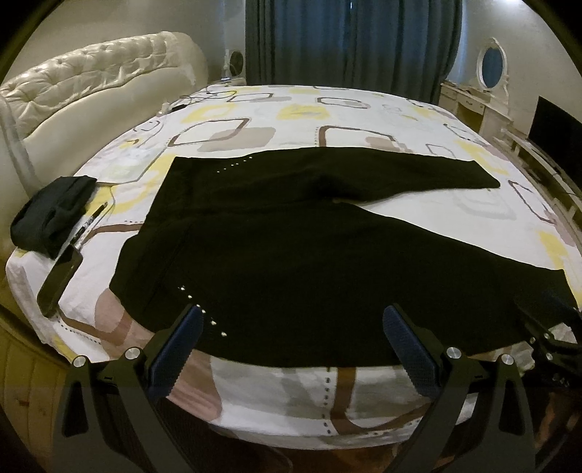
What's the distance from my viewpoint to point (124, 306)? 20.7 centimetres
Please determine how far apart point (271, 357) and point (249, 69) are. 397.0 centimetres
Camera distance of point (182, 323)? 9.3 centimetres
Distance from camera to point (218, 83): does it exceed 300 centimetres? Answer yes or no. no
